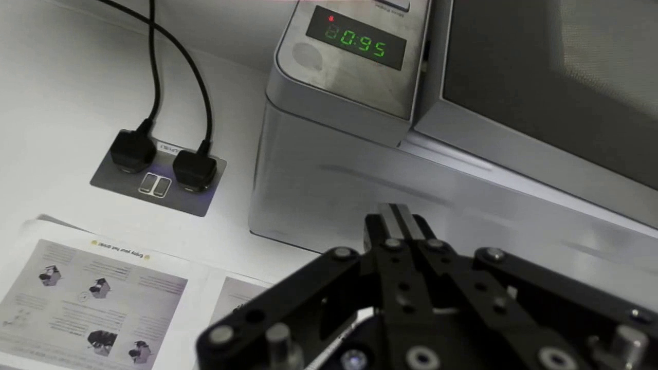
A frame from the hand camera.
> How long does the display near (334, 29) measure from end to end?
A: 12.3 centimeters B: 5.6 centimeters C: 2.5 centimeters
B
> Work out how far the display near (334, 29) is from the camera's viewpoint.
A: 41.5 centimeters B: 60.4 centimeters C: 28.5 centimeters D: 19.6 centimeters
D
